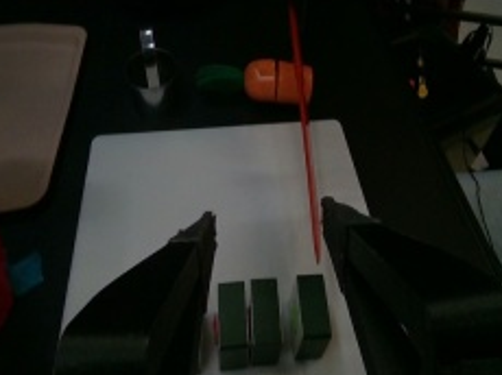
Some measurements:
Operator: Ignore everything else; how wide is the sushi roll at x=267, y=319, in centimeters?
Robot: 1.7 centimeters
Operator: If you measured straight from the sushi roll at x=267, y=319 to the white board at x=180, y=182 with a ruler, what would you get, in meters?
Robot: 0.134 meters
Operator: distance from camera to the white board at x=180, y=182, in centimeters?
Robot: 30.4 centimeters
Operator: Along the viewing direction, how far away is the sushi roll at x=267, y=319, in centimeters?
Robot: 21.5 centimeters
